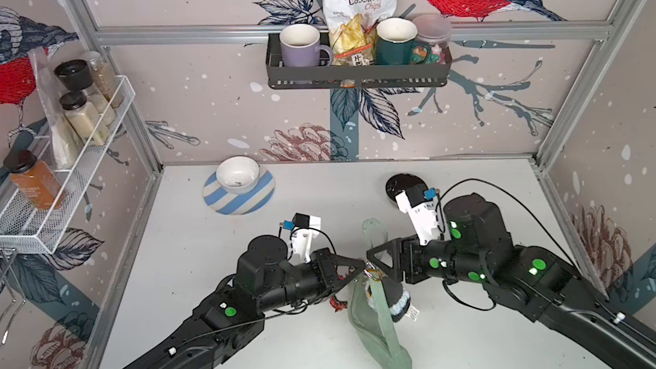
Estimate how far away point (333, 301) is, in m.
0.860
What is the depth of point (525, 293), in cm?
49.4
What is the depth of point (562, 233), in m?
1.074
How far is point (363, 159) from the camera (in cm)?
127.2
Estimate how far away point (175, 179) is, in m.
1.205
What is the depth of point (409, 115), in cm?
119.5
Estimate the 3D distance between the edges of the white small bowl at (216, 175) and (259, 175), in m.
0.120
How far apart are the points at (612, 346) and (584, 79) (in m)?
0.825
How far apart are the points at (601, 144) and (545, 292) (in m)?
0.734
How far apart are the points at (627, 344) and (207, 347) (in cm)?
48.4
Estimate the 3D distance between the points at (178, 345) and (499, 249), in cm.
42.8
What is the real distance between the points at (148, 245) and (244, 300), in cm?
58.2
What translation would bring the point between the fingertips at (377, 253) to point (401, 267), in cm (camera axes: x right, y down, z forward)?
2.5, 0.9, -8.9
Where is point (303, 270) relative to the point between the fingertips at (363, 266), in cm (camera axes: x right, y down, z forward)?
-10.0, -0.5, -6.6
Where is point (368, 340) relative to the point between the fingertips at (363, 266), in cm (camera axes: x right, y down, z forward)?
1.3, 14.1, 3.1
